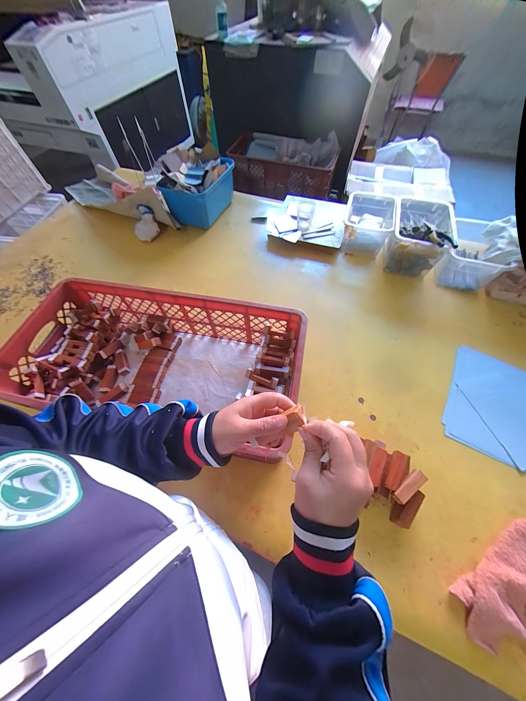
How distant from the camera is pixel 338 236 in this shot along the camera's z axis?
0.88 m

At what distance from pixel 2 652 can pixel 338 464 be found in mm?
219

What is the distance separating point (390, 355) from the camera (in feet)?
2.20

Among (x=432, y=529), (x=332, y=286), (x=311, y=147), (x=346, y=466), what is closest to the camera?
(x=346, y=466)

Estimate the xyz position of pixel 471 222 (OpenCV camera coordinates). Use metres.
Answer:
(0.726, -0.446, 0.782)

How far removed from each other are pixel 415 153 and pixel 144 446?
238.2 centimetres

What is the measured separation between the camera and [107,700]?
114mm

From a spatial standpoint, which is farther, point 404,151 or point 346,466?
point 404,151

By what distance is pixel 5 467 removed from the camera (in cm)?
15.8

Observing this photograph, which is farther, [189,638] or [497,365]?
[497,365]

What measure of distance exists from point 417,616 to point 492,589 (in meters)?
0.14

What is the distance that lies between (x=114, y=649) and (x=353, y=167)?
2.09 metres

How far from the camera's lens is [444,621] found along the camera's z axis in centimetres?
40.0

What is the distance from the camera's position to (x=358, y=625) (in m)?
0.17

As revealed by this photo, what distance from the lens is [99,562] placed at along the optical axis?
154 mm

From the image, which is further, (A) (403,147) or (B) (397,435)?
(A) (403,147)

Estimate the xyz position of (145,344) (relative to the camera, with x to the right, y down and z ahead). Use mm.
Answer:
(-331, -16, 632)

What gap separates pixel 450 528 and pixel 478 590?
8.8 centimetres

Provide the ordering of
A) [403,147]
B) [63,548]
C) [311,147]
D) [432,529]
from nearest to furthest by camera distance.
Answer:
[63,548] < [432,529] < [311,147] < [403,147]

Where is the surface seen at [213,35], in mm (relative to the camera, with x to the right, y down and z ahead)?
(-266, -1699, 1211)

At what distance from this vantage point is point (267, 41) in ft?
3.96

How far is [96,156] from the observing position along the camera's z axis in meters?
1.77

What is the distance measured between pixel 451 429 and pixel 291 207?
3.140ft
